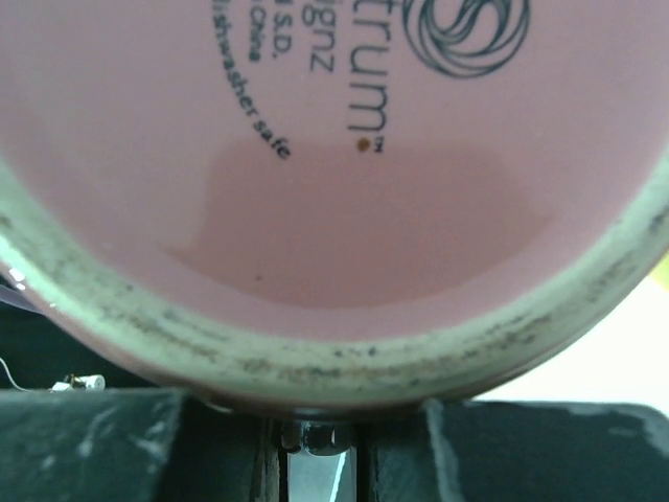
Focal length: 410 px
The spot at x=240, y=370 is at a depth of 6 centimetres.
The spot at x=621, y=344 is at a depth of 33 centimetres.
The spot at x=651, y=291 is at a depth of 33 centimetres.
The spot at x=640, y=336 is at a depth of 32 centimetres.
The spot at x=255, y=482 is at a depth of 6 centimetres.
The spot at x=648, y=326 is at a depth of 32 centimetres.
